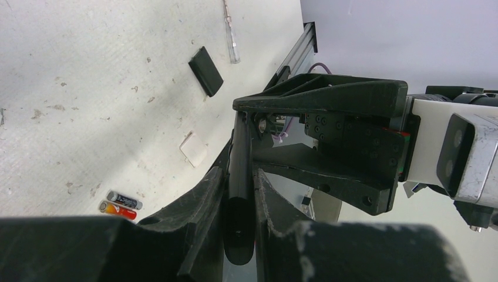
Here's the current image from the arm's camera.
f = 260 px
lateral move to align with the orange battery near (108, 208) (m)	0.140 to the left
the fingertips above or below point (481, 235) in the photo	above
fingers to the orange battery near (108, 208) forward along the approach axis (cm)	3.1
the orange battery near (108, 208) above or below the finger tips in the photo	below
